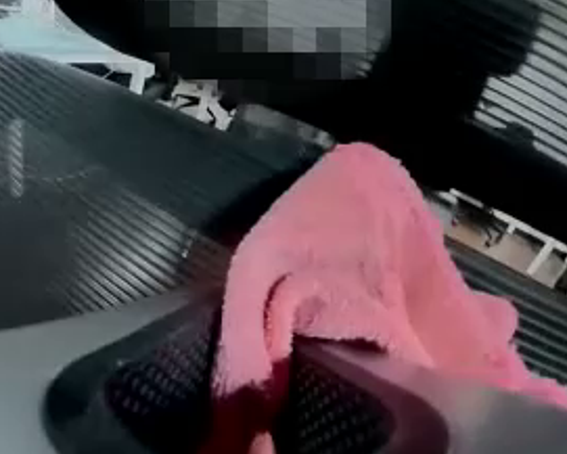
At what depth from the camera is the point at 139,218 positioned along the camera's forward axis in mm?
133

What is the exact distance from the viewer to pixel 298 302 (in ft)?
0.312

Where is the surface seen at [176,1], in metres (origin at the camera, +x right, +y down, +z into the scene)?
(-0.045, -0.094, 0.105)

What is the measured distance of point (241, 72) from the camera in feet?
0.421

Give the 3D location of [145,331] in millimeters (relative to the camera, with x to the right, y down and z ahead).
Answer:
(-33, 27, 74)

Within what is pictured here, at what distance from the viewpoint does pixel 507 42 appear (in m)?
0.089

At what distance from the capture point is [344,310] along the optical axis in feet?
0.312

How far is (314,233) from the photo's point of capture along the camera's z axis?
3.94 inches

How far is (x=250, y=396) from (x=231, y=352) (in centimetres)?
1.6

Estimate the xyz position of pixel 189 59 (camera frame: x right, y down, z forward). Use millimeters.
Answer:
(-44, -77, 129)

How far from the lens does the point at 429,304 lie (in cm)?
11.0

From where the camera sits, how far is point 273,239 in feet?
0.324

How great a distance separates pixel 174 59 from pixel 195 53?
1.3 centimetres

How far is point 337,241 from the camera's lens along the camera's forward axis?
0.331 ft

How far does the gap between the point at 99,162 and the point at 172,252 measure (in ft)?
0.185

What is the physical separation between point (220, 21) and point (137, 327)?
0.117 m
